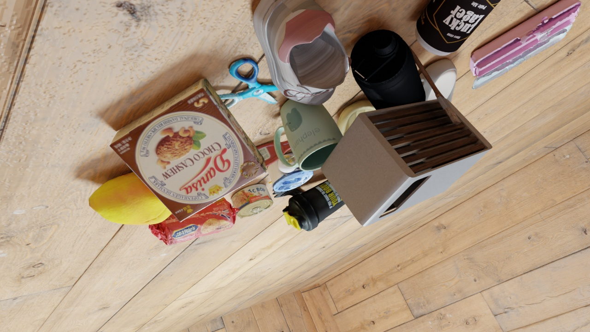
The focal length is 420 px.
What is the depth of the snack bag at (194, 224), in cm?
85.2
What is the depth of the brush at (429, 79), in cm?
65.3
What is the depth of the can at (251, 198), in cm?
94.1
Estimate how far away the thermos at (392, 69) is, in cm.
63.7
